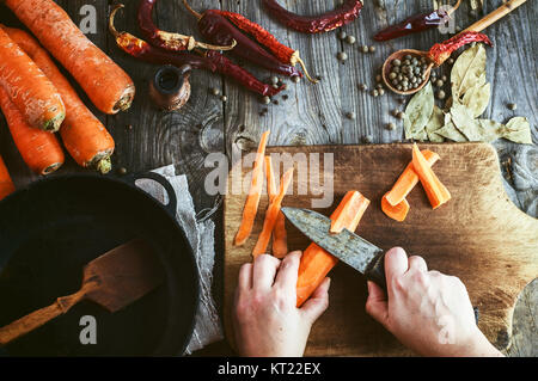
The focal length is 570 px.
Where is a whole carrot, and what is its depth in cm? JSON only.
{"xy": [77, 114], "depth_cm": 58.9}
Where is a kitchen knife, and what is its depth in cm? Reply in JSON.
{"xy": [341, 244], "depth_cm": 56.4}
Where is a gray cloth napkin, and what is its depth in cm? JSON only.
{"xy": [201, 253], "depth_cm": 60.3}
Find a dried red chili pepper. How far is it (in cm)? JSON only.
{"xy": [188, 59], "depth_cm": 62.6}
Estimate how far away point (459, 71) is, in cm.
66.1
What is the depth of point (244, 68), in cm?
65.0
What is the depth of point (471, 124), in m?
0.65
